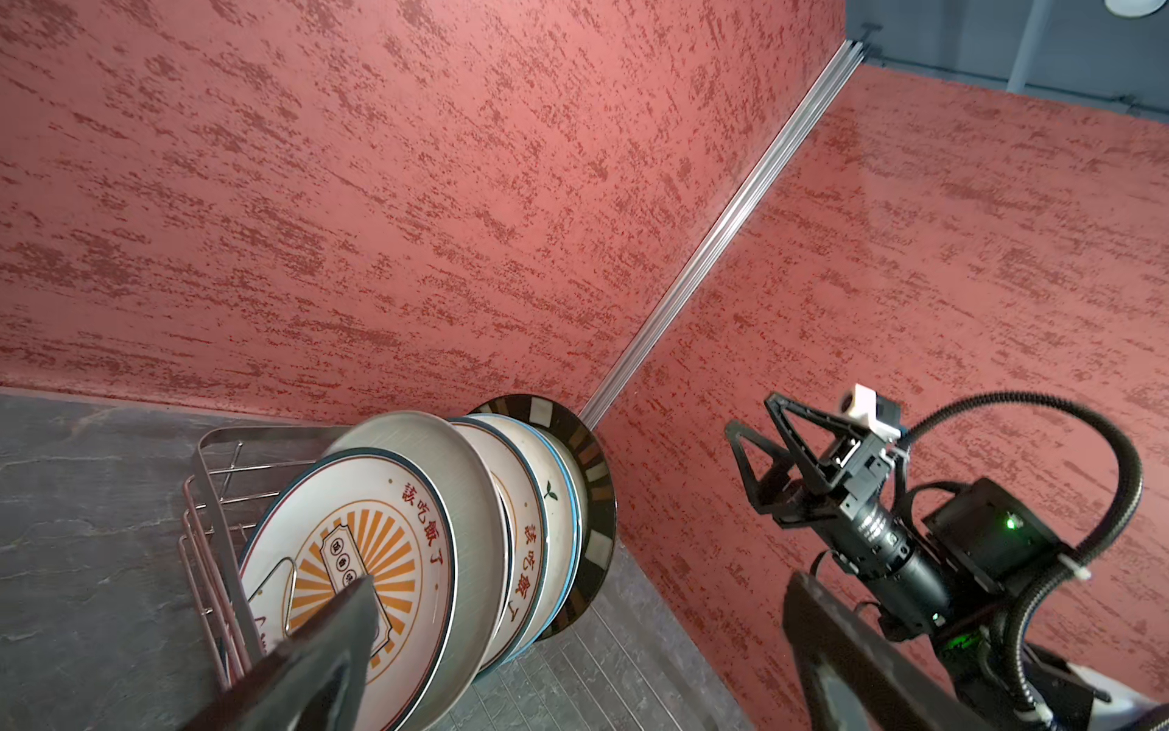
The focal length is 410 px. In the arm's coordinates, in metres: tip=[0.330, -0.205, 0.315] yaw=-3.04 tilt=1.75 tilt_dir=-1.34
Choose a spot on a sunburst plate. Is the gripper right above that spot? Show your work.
Sunburst plate: pixel (379, 538)
Where the gripper would land: below the picture
Error right in the picture ≈ -0.048 m
Error up in the picture ≈ 0.182 m
Picture right, in the arm's axes = (cos(yaw), sin(yaw)) = (cos(-3.04), sin(-3.04)) = (-0.995, -0.101)
Picture up, in the arm's axes = (-sin(yaw), cos(yaw)) = (0.101, -0.995)
Move = error right × picture right + error up × picture up = -0.048 × (-0.995, -0.101) + 0.182 × (0.101, -0.995) = (0.066, -0.176) m
Target = tip + move = (0.330, -0.205) + (0.066, -0.176) = (0.396, -0.381) m
Distance to move = √(0.066² + (-0.176)²) = 0.188 m
Lined up (within 0.02 m)? 0.188 ≥ 0.02, so no
